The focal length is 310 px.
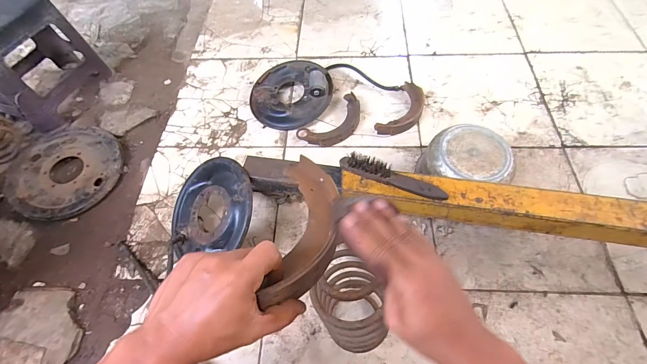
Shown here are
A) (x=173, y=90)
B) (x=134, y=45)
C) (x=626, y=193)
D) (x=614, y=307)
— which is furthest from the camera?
(x=134, y=45)

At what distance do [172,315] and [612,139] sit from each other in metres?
1.15

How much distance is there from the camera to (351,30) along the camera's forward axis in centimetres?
117.8

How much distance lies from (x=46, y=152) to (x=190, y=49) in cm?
58.4

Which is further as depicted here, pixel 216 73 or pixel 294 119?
pixel 216 73

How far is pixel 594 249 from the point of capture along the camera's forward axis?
74.4cm

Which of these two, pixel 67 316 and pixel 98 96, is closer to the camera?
pixel 67 316

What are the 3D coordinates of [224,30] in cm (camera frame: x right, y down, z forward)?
(-38.7, -59.3, 123.0)

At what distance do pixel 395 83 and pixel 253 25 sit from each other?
62.1cm

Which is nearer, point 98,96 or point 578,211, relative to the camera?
point 578,211

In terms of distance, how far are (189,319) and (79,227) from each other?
2.738 ft

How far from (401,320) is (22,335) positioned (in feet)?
2.89

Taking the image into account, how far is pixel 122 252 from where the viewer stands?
2.655 ft

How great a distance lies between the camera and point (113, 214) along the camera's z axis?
870 millimetres

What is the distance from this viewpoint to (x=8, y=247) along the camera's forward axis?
815 millimetres

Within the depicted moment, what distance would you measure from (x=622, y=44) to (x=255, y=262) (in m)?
1.42

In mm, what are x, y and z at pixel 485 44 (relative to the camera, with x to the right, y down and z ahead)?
(567, -479, 1099)

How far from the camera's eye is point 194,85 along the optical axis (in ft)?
3.60

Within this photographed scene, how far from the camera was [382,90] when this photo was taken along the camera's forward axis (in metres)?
1.04

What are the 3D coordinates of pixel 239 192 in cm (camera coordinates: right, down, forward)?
(-19.5, 2.4, 72.8)

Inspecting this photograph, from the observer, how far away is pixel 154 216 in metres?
0.86

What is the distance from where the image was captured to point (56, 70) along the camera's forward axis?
3.966 feet

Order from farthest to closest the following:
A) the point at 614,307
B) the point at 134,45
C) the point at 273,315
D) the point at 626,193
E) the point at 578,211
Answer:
the point at 134,45 → the point at 626,193 → the point at 614,307 → the point at 578,211 → the point at 273,315
